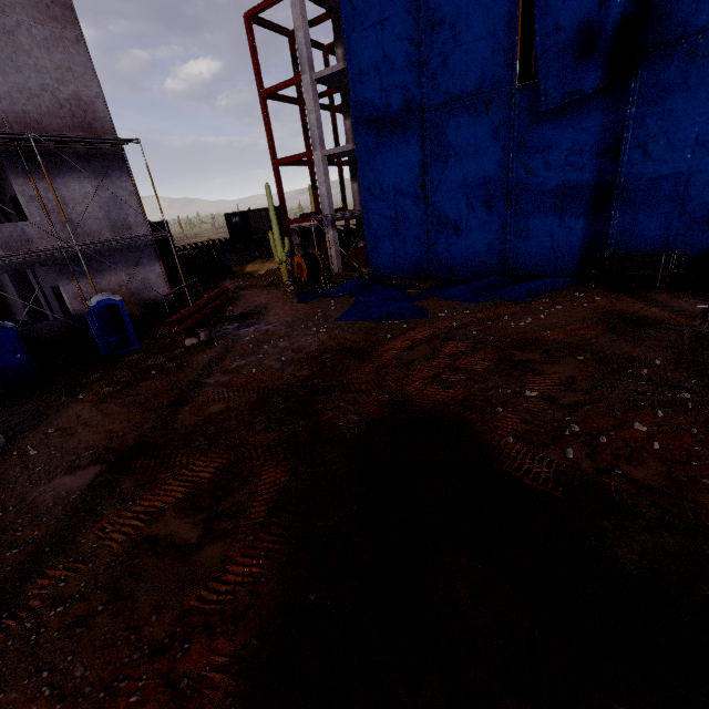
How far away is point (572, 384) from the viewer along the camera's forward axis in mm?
8336

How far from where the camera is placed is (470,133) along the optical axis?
53.0ft

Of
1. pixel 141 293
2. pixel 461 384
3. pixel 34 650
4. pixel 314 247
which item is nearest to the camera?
pixel 34 650

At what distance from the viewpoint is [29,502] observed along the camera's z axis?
22.8 ft

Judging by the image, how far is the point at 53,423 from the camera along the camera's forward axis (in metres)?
9.88

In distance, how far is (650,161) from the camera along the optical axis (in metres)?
13.4

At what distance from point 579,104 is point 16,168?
22172 millimetres

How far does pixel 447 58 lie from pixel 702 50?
8.87 meters

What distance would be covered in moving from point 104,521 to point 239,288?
64.8 feet

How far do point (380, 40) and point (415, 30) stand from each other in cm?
178

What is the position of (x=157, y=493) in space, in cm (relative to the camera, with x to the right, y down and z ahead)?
(-375, 265, 676)

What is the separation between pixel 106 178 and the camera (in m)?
16.4

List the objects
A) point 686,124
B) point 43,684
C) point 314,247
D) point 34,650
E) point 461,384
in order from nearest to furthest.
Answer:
point 43,684, point 34,650, point 461,384, point 686,124, point 314,247

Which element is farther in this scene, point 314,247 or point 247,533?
point 314,247

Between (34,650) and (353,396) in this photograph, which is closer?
(34,650)

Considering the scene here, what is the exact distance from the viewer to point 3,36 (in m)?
13.2

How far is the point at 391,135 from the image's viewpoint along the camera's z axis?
18.0 metres

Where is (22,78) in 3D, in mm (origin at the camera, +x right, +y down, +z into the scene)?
(-12855, -10709, 13734)

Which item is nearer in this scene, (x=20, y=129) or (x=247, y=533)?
(x=247, y=533)

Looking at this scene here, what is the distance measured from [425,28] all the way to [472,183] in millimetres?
6742

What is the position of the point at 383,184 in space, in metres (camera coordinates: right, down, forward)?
(1.59, -9.23, 19.25)

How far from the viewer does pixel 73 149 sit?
50.1ft

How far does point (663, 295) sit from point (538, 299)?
407 cm
